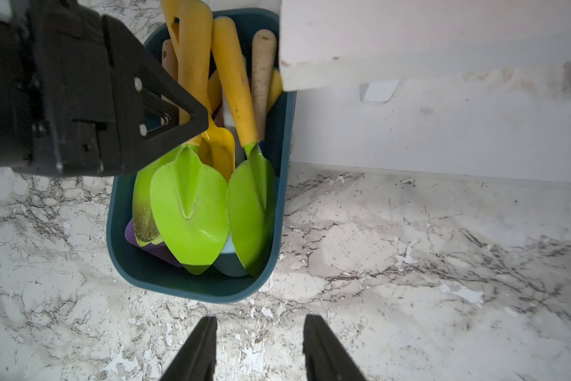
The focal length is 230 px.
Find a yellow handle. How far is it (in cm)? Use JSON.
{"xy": [227, 51], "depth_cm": 18.5}
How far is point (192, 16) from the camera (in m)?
0.17
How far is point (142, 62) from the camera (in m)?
0.11
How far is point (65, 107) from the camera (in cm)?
8.3
